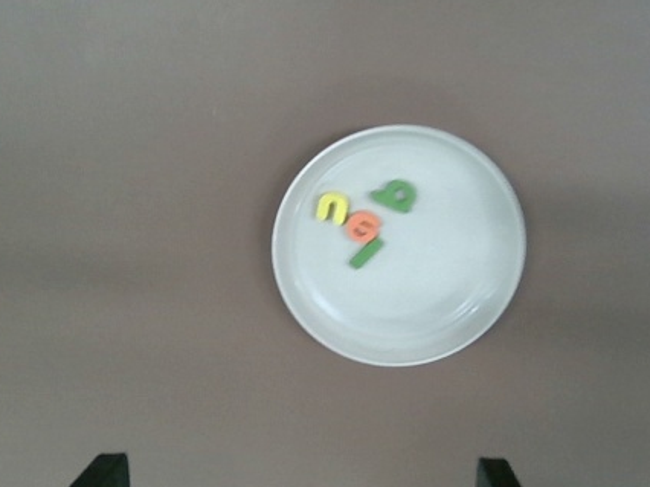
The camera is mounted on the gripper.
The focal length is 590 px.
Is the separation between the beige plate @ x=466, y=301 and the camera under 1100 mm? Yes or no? yes
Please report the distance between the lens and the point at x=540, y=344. It's 501 mm away.
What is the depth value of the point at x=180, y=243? Looks like 501 mm.
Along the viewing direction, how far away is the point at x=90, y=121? About 476 mm from the camera.
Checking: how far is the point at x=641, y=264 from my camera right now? Maybe 474 mm.
